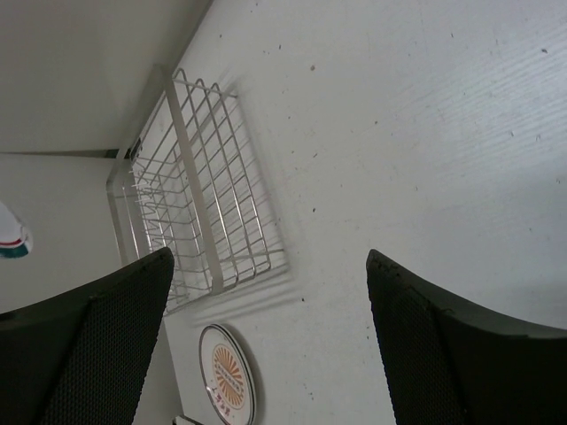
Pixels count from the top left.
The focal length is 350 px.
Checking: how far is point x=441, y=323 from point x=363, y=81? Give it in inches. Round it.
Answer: 12 in
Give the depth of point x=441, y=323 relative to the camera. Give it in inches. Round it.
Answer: 3 in
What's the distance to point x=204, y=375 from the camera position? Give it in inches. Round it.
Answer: 27 in
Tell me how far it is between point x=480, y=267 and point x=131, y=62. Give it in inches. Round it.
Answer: 26 in
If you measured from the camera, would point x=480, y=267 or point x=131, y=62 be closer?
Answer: point x=480, y=267
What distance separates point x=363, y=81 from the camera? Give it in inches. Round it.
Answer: 13 in
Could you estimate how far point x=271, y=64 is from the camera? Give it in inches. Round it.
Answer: 17 in
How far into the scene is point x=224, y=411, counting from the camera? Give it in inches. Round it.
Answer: 25 in
